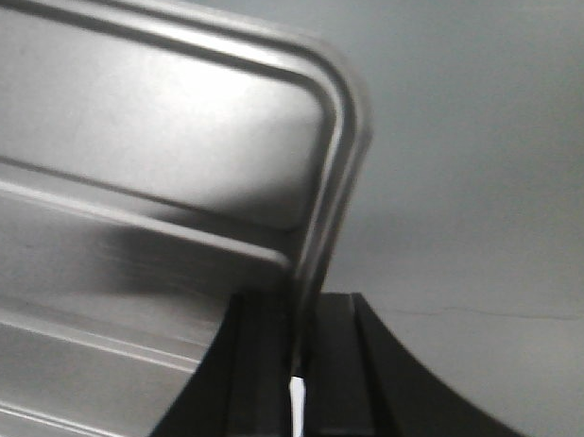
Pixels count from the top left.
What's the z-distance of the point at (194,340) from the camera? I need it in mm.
134 mm
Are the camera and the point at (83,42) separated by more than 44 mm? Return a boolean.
true
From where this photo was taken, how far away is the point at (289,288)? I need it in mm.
114 mm
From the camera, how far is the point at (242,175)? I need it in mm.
118 mm
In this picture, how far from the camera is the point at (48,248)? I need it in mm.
123 mm
